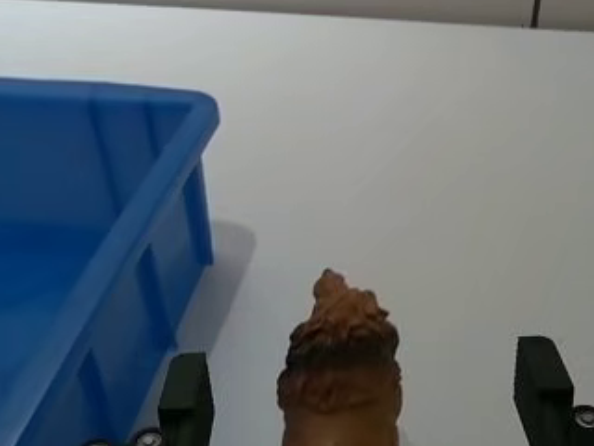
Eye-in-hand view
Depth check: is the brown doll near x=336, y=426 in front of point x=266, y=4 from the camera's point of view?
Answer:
Yes.
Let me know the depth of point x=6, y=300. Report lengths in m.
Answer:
0.307
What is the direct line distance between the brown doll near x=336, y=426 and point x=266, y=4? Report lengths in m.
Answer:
0.413
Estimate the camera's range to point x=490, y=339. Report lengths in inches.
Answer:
11.2
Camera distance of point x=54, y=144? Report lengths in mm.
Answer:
309
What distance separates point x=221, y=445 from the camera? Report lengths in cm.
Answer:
25.5
